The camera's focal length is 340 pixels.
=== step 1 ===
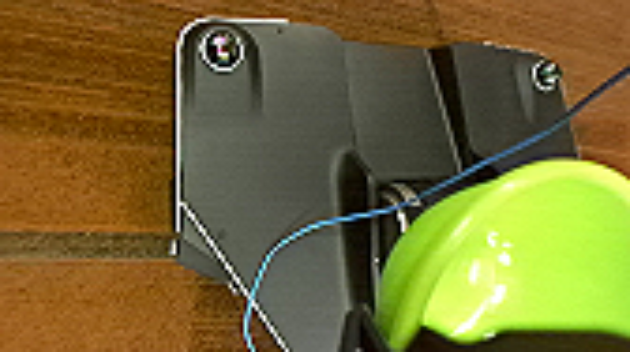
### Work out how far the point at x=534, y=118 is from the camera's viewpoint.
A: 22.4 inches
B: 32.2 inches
A: 22.4 inches

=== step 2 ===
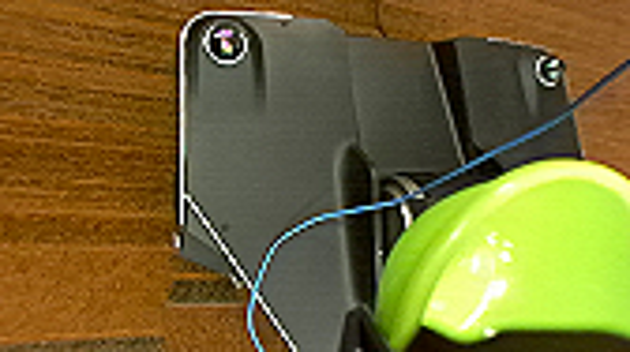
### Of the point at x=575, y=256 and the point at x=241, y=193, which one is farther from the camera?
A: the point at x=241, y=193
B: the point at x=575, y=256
A: the point at x=241, y=193

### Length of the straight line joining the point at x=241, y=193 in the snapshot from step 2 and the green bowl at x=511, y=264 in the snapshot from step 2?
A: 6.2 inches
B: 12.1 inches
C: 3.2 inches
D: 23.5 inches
B: 12.1 inches

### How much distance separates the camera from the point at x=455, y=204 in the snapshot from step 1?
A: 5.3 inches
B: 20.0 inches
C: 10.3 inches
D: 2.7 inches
A: 5.3 inches

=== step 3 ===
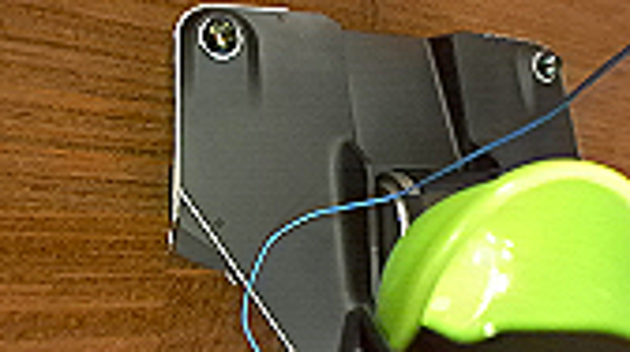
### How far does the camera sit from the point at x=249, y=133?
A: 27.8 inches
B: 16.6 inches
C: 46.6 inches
B: 16.6 inches

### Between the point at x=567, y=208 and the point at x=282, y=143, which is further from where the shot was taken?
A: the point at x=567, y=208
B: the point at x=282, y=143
B: the point at x=282, y=143

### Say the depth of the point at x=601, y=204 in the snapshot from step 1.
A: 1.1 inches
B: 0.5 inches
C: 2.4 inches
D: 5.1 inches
D: 5.1 inches

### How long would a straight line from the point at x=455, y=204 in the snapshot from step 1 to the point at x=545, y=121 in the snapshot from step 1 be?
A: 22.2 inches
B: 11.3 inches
A: 22.2 inches

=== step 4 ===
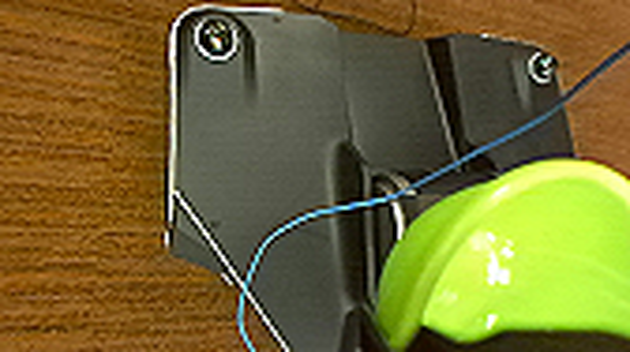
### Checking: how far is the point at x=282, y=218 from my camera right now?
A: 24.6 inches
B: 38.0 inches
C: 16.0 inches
C: 16.0 inches

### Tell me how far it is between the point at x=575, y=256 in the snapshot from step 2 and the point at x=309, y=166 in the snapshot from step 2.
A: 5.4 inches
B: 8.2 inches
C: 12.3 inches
C: 12.3 inches

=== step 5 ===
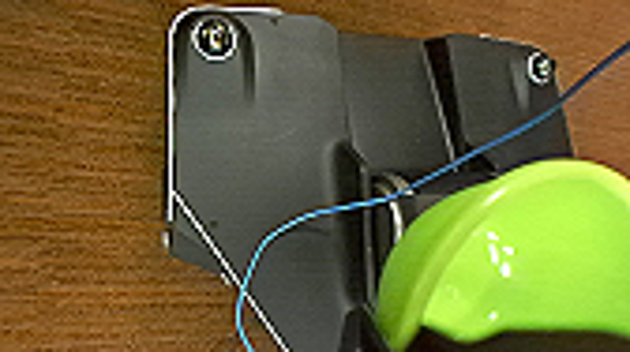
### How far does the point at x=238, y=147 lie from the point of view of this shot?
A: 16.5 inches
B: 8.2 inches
A: 16.5 inches

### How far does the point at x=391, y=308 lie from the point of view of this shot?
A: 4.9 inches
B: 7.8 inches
A: 4.9 inches

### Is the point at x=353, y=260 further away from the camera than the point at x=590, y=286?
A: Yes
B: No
A: Yes

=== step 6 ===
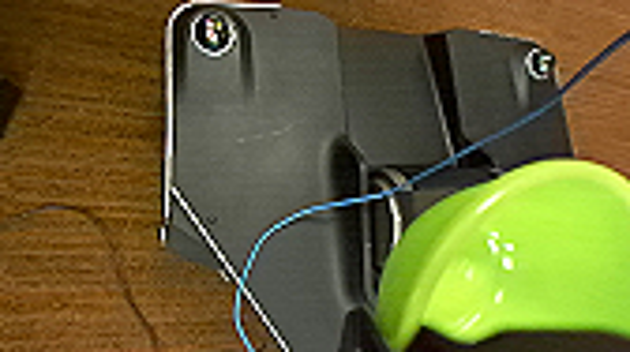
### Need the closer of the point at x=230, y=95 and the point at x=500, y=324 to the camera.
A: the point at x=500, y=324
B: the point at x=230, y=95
A: the point at x=500, y=324

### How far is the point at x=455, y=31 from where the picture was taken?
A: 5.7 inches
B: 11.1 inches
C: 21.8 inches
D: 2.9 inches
C: 21.8 inches

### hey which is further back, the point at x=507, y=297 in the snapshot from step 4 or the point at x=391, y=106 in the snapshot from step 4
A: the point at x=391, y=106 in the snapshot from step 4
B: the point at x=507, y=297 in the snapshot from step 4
A: the point at x=391, y=106 in the snapshot from step 4

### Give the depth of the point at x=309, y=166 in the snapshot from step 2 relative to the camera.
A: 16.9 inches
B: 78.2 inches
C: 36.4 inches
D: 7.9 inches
A: 16.9 inches

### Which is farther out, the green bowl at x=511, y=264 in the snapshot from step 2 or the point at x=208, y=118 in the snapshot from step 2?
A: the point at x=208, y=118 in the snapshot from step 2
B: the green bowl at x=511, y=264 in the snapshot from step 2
A: the point at x=208, y=118 in the snapshot from step 2

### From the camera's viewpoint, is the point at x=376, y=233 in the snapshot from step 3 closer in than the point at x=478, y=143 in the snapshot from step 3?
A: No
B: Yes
B: Yes

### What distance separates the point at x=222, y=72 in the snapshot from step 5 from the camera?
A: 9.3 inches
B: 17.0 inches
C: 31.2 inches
B: 17.0 inches

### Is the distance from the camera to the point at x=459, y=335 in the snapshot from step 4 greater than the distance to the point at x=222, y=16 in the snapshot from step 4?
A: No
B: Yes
A: No

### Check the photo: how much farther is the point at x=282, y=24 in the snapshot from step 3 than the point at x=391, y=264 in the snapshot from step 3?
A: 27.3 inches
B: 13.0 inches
B: 13.0 inches

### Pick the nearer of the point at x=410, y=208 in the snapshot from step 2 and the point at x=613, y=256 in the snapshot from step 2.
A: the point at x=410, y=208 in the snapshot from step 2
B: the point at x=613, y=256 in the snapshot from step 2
B: the point at x=613, y=256 in the snapshot from step 2

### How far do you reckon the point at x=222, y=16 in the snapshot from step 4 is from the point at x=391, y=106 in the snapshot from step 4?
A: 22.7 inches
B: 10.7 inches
B: 10.7 inches

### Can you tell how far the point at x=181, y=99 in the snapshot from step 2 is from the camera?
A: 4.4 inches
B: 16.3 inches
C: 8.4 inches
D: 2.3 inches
B: 16.3 inches

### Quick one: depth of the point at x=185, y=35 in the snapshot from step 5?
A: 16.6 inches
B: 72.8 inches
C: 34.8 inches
A: 16.6 inches

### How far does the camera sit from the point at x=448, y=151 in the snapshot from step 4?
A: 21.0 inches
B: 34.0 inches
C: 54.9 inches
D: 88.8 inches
A: 21.0 inches

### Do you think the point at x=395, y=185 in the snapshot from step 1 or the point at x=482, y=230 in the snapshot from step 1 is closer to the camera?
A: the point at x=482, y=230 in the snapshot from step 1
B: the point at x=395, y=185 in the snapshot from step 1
A: the point at x=482, y=230 in the snapshot from step 1

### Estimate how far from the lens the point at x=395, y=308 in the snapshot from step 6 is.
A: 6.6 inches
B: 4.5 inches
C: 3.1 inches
B: 4.5 inches

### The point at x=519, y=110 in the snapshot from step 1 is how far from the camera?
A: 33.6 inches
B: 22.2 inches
B: 22.2 inches

